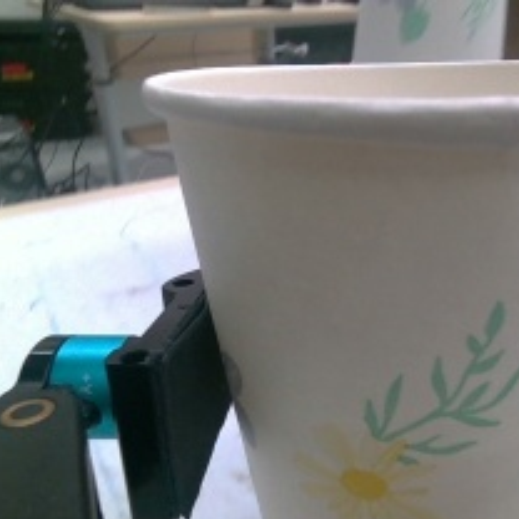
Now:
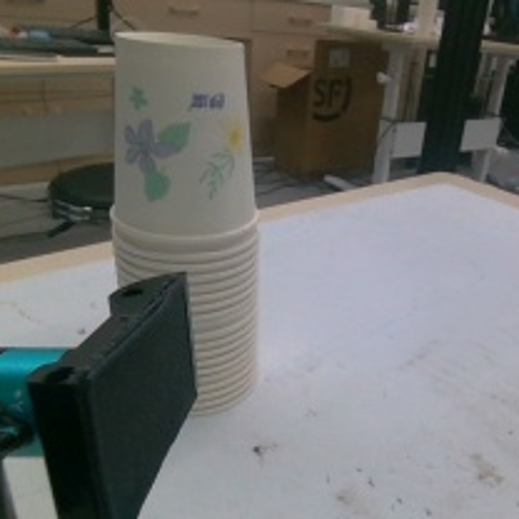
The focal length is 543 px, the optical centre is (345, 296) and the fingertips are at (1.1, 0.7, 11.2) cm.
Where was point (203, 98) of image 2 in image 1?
out of view
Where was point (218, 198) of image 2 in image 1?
[474, 43]
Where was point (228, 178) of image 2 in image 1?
[488, 17]
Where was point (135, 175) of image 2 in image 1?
[389, 16]
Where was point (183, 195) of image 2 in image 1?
[440, 36]
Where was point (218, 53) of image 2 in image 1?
out of view
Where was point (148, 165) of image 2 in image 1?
[407, 2]
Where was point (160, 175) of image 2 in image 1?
[420, 12]
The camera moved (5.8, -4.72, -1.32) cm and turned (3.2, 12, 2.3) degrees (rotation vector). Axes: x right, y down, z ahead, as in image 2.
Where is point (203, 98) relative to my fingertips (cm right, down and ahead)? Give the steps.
In image 1: out of view, so can't triangulate
Depth ≈ 22.1 cm
Right of the camera = (x − centre x) × depth / focal length = (203 − 345) × 22.1 / 543 = -5.8 cm
Down from the camera = (y − centre y) × depth / focal length = (98 − 296) × 22.1 / 543 = -8.1 cm
Offset = (right, down, depth) − fingertips = (-5.8, -8.1, 22.1) − (1.1, 0.7, 11.2) = (-6.9, -8.8, 10.9) cm
Between the fingers? no
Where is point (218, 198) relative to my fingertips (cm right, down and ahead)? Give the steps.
In image 1: (474, 43)
Lens distortion: small
Without the rotation = (474, 43) rotated by (-3.2, -12, -2.3) degrees = (347, 82)
Parallax in x = 347 − 218 = 129 px
Pixels from centre = 347 − 345 = 2 px
Depth = (focal length × move right − pixels from centre × move ahead) / parallax = (543 × 5.8 − 2 × (-1.32)) / 129 = (3149.4 − (-2.64)) / 129 = 3152.04 / 129 = 24.4 cm
Right of the camera = (x − centre x) × depth / focal length = (218 − 345) × 24.4 / 543 = -5.7 cm
Down from the camera = (y − centre y) × depth / focal length = (198 − 296) × 24.4 / 543 = -4.4 cm
Offset = (right, down, depth) − fingertips = (-5.7, -4.4, 24.4) − (1.1, 0.7, 11.2) = (-6.8, -5.1, 13.2) cm
Between the fingers? no
